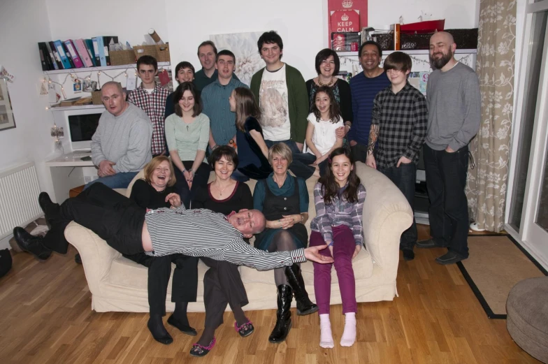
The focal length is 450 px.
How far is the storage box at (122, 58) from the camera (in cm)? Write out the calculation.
Edge pixels: (109, 58), (135, 56)
Actual size ≈ 28.5 cm
Size in pixels = sqrt((135 - 109)^2 + (58 - 56)^2) = 26 px
Depth = focal length * actual size / size in pixels = 450 * 28.5 / 26 = 493.3 cm
